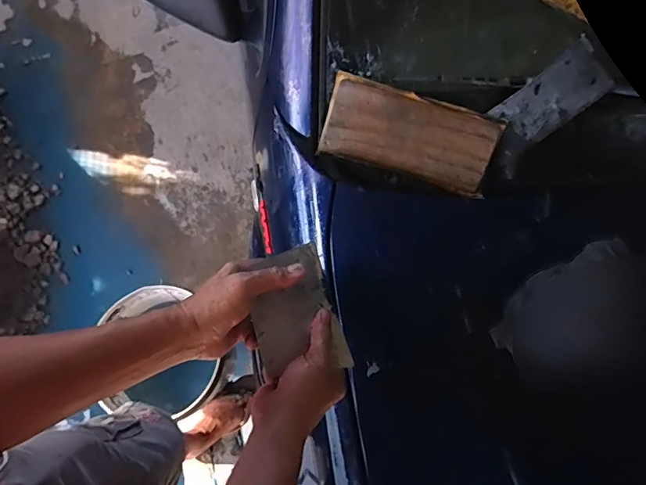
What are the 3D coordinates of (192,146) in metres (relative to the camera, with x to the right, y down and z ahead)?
(-0.625, -0.460, 2.152)

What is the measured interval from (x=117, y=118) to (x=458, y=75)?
204.2 cm

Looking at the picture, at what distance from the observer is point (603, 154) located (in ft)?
2.147

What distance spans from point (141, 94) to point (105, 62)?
28.3 cm

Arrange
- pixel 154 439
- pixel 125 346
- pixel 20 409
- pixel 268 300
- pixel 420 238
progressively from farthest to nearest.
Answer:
pixel 154 439, pixel 420 238, pixel 268 300, pixel 125 346, pixel 20 409

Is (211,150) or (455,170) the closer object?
(455,170)

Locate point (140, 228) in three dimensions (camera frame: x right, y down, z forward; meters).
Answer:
(-0.827, -0.062, 2.031)

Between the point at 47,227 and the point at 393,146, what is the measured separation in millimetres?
1933

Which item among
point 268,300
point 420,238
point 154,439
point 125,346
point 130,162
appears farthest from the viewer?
point 130,162

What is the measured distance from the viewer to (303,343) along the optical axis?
0.472m

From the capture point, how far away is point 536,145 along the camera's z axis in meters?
0.633

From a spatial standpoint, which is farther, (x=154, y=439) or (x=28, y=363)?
(x=154, y=439)

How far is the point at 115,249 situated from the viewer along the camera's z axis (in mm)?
2027

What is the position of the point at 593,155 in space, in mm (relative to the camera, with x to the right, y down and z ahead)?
(396, -127, 655)

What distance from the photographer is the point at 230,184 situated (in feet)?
6.828

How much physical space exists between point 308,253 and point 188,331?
0.540ft

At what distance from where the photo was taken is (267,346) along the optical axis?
1.495 feet

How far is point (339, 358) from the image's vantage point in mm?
493

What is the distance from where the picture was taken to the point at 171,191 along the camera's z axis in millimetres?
2098

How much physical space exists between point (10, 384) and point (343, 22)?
21.28 inches

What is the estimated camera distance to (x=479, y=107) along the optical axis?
1.989 ft

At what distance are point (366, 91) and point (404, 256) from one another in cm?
23.0

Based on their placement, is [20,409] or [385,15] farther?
[385,15]
